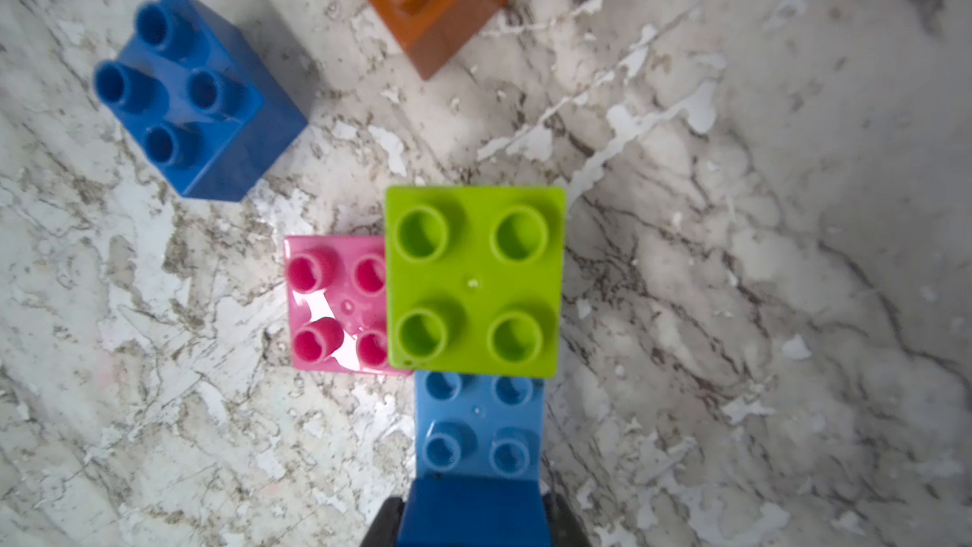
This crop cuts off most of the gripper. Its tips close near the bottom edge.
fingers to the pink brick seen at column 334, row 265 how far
About 6.7 cm.
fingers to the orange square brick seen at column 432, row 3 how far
About 10.9 cm.
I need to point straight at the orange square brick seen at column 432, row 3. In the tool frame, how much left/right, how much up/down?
Left 0.7 cm; up 10.4 cm.
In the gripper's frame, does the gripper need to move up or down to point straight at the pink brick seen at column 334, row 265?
Up.
